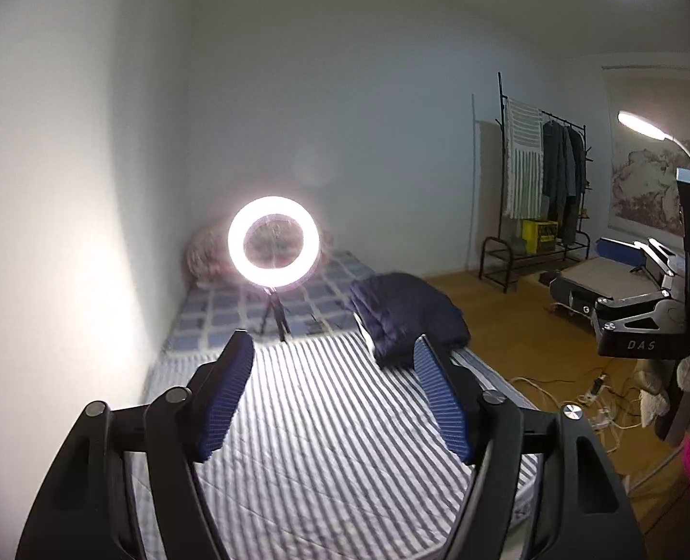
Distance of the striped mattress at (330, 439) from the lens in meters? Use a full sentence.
The estimated depth of the striped mattress at (330, 439) from the camera is 0.63 m.

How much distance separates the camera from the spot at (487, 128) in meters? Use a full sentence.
Looking through the camera, the spot at (487, 128) is about 2.24 m away.

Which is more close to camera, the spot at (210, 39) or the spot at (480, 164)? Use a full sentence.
Of the spot at (210, 39) and the spot at (480, 164), the camera is closer to the spot at (210, 39).

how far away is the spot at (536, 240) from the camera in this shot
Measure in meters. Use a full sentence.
In this image, the depth of the spot at (536, 240) is roughly 2.27 m.

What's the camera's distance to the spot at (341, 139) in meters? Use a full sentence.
The camera depth at the spot at (341, 139) is 1.86 m.

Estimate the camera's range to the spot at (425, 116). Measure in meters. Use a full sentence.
The estimated depth of the spot at (425, 116) from the camera is 2.02 m.

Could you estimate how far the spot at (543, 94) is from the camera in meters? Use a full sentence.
Measured from the camera, the spot at (543, 94) is 2.28 m away.

